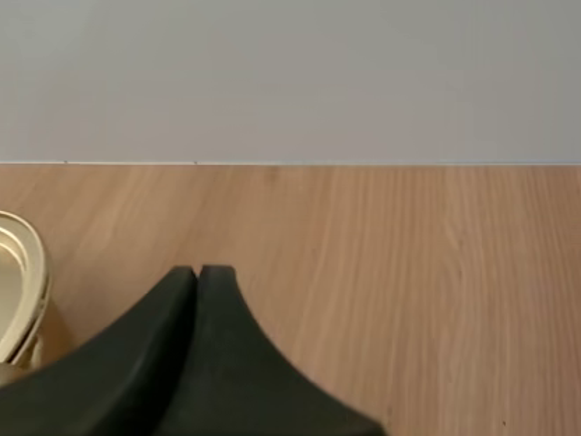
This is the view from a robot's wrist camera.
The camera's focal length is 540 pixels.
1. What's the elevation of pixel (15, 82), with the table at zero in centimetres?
It's 9.2 cm up.
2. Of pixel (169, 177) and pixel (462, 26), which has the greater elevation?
Pixel (462, 26) is higher.
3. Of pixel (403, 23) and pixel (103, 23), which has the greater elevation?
It's pixel (103, 23).
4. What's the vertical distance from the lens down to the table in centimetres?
It's 27.8 cm up.
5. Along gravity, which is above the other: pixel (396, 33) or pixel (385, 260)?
Pixel (396, 33) is higher.
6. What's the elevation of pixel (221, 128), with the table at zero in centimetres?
It's 3.7 cm up.
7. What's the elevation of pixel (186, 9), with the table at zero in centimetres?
Its height is 14.0 cm.
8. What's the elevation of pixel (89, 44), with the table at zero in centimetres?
Its height is 12.1 cm.
